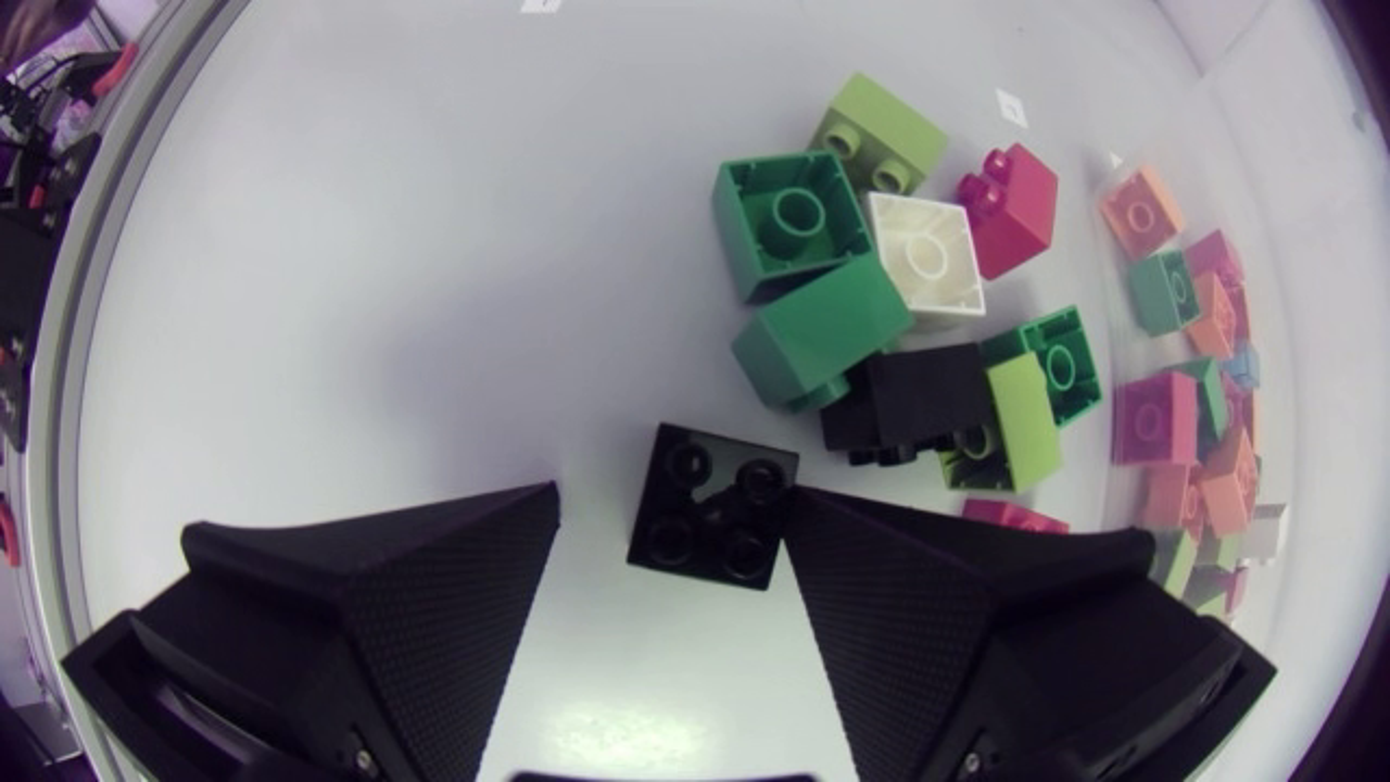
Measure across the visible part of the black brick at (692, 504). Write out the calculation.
Real span ≈ 3.1 cm
Endpoints: (640, 492), (782, 525)
Apparent span = √((782 - 640)² + (525 - 492)²) = 146 px
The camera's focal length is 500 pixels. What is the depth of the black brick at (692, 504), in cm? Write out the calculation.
Distance from the camera = focal length × real span / apparent span = 500 × 3.1 / 146 = 10.6 cm
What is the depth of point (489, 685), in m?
0.08
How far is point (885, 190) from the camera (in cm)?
11.7
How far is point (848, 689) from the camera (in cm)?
6.9
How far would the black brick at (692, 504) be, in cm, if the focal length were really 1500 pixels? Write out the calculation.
Distance from the camera = focal length × real span / apparent span = 1500 × 3.1 / 146 = 31.8 cm
